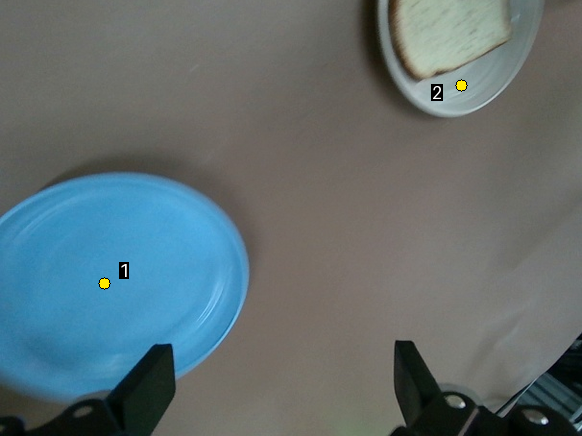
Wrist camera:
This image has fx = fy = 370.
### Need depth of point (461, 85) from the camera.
39.5 cm

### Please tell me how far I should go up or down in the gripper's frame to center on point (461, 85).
Up by 17.3 cm

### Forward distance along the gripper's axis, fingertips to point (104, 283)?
13.9 cm

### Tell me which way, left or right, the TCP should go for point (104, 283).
Left

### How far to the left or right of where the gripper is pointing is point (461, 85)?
Right by 17.1 cm

